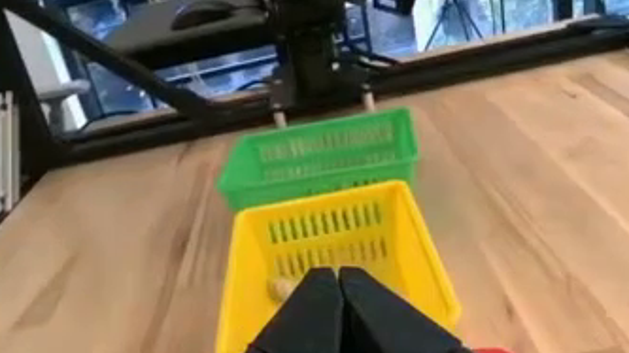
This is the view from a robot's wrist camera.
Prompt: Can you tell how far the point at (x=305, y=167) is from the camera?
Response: about 21.6 in

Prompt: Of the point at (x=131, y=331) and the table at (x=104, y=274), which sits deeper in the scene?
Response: the table at (x=104, y=274)

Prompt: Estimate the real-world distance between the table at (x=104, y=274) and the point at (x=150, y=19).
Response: about 37.9 in

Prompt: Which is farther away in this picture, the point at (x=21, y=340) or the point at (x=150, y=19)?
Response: the point at (x=150, y=19)

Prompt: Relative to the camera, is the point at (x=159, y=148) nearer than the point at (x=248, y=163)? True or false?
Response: false

